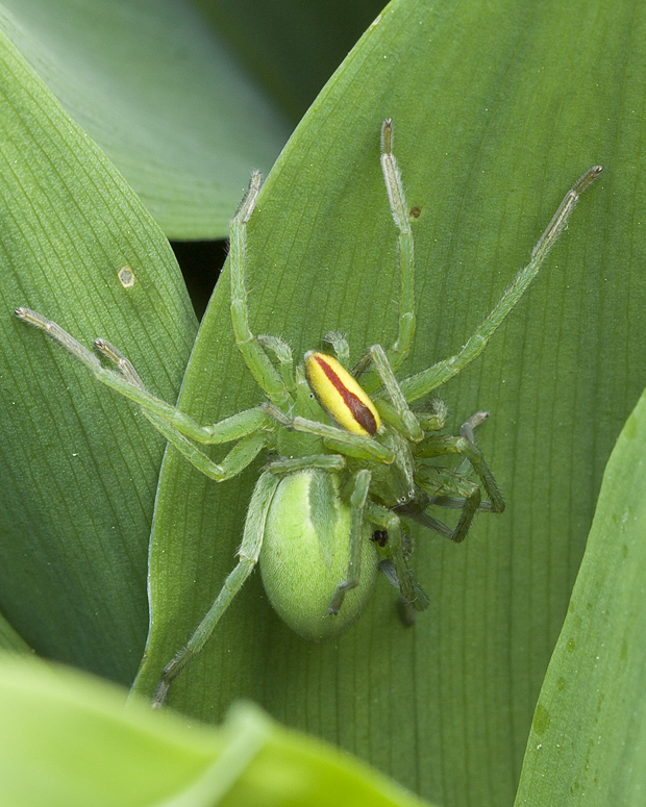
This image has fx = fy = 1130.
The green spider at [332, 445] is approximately 0.024 m in width.
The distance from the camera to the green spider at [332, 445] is 0.056 m.
